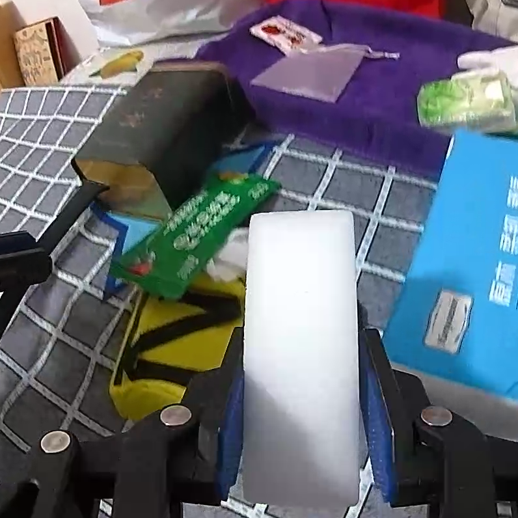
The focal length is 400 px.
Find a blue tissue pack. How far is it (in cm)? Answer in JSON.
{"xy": [493, 277], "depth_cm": 16.0}
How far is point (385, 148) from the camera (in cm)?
27.7
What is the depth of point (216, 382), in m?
0.086
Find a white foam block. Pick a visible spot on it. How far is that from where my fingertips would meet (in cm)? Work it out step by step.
Where the fingertips would meet: at (309, 348), depth ≈ 12.9 cm
White foam block: at (301, 342), depth ≈ 9.2 cm
Ahead = object depth - fingertip depth = 9.2 - 12.9 = -3.7 cm
Right of the fingertips ≈ -0.2 cm
Down from the fingertips ≈ -1.2 cm
Total distance = sqrt(ahead^2 + right^2 + down^2) = sqrt((-3.7)^2 + (-0.2)^2 + (-1.2)^2) = 3.9 cm
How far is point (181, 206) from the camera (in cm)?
27.2
